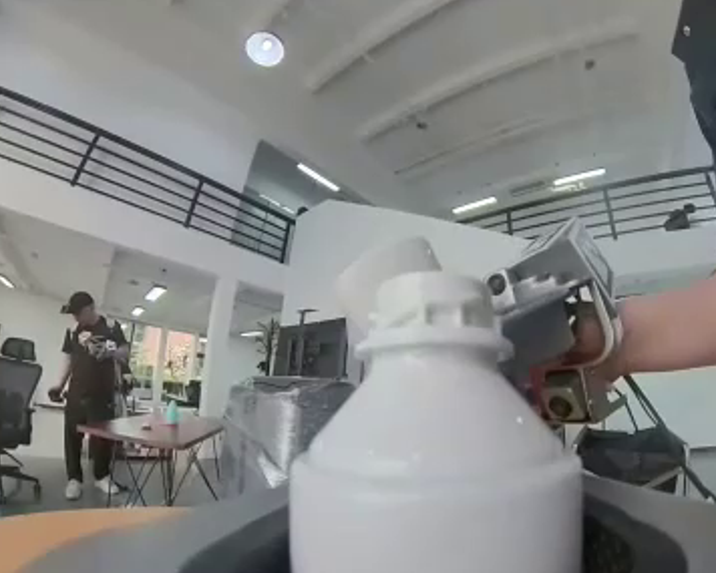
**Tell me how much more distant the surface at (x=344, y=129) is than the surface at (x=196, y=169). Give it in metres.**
2.46 m

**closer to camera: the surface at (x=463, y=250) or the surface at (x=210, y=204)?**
the surface at (x=463, y=250)

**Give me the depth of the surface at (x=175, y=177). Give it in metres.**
5.49 m

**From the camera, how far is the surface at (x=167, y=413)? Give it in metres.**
2.25 m

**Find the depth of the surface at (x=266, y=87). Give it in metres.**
6.65 m

